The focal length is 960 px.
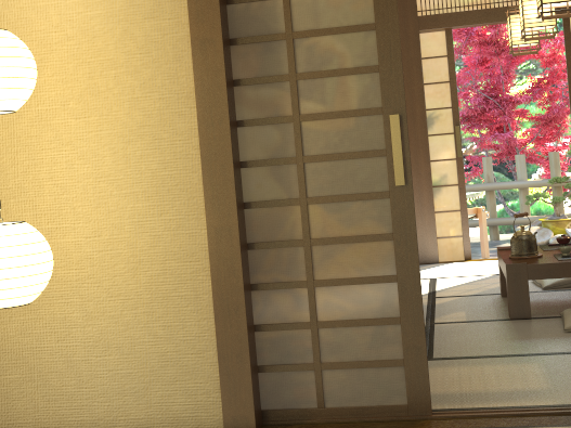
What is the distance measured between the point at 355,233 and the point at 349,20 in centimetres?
92

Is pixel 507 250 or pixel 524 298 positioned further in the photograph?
pixel 507 250

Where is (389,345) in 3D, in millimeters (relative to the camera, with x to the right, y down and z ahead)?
(445, 560, 4169)

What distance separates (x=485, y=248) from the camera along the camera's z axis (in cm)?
1009

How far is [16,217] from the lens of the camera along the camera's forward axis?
168 inches

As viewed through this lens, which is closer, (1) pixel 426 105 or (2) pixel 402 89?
(2) pixel 402 89

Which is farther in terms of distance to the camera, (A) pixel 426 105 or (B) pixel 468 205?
(B) pixel 468 205

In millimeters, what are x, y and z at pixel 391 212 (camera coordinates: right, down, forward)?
(453, -6, 4116)

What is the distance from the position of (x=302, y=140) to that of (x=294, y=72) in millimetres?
299

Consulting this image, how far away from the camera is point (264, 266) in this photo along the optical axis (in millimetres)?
4235

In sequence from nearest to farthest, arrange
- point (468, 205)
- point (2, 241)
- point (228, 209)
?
point (2, 241)
point (228, 209)
point (468, 205)

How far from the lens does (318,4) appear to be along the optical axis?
4111mm

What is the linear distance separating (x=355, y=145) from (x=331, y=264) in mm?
527

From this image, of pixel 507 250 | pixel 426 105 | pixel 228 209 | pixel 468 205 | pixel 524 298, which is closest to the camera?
pixel 228 209

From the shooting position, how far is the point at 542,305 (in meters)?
6.54

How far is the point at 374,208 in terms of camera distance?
4138mm

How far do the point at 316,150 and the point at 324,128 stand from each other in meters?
0.10

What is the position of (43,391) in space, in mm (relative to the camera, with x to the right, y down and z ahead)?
(-1075, 788, 4307)

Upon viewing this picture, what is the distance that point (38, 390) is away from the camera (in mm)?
4309

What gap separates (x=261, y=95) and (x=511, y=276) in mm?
2618

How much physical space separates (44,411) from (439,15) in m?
6.02

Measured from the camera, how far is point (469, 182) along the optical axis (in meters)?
15.4

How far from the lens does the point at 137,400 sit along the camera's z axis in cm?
424
